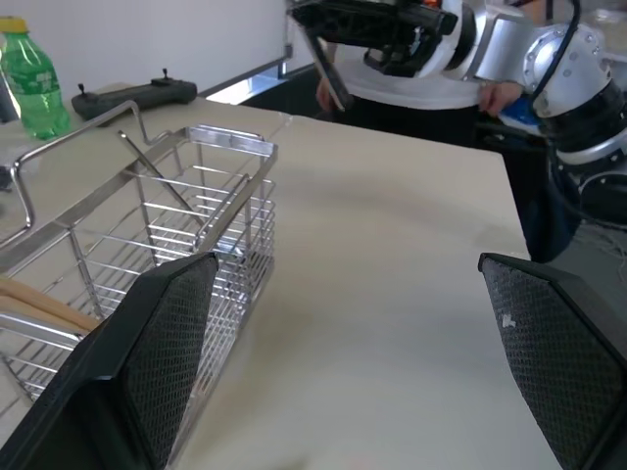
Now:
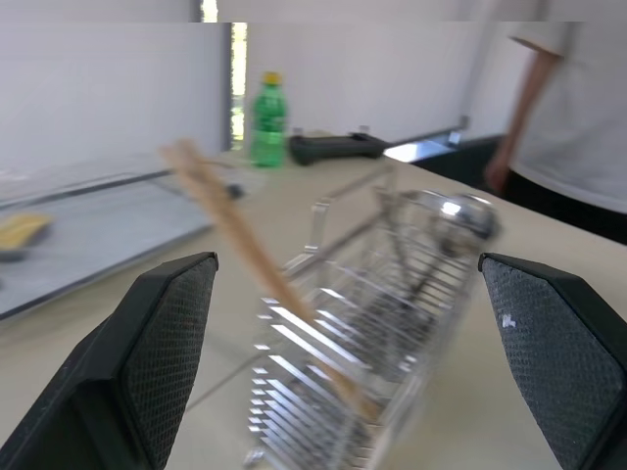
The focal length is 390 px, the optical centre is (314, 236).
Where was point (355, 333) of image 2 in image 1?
hidden
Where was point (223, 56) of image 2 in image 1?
out of view
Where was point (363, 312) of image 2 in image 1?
hidden
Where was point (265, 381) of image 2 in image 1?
hidden
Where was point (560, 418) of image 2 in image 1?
on the gripper
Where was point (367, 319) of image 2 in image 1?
hidden
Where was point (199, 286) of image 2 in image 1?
on the gripper
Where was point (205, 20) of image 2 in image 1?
out of view
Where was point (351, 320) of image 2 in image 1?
hidden
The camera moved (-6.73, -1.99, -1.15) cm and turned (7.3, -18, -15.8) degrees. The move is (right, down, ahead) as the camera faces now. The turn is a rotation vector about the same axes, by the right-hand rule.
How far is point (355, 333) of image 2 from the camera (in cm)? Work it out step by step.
Match in image 1: hidden, so can't triangulate
Estimated depth ≈ 33.4 cm
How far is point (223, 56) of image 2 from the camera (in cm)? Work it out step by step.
Match in image 1: out of view, so can't triangulate
Estimated depth ≈ 86.3 cm
